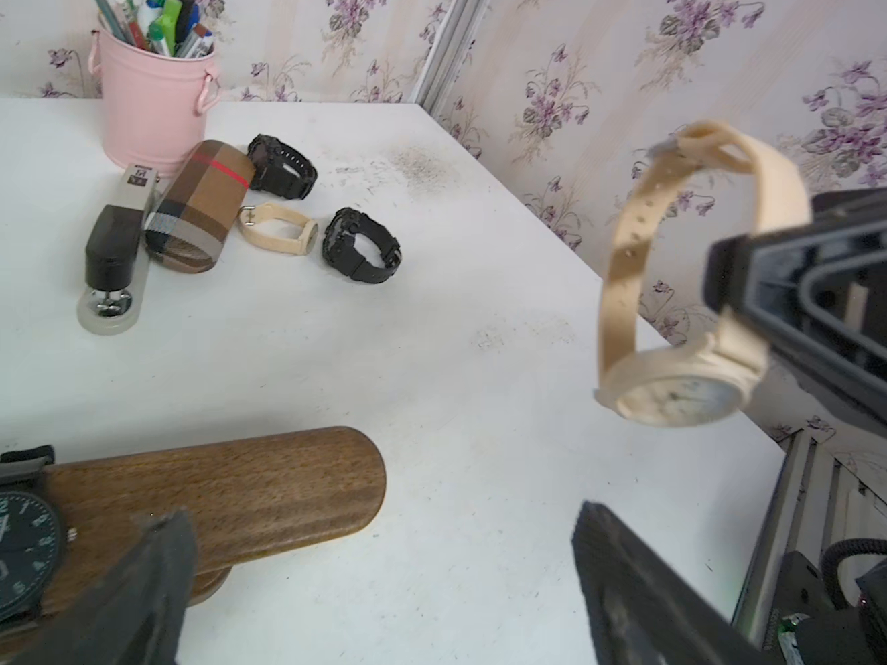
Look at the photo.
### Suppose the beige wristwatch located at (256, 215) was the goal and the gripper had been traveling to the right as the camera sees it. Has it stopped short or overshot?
Overshot

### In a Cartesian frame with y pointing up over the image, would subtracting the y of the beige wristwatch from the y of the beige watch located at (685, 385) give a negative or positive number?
Negative

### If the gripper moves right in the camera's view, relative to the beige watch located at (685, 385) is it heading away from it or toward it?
Toward it

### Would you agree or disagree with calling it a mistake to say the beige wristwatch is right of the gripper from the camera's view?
Agree

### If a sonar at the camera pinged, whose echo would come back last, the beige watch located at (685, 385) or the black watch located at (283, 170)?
The black watch

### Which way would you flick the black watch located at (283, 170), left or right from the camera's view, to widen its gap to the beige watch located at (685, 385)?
Left

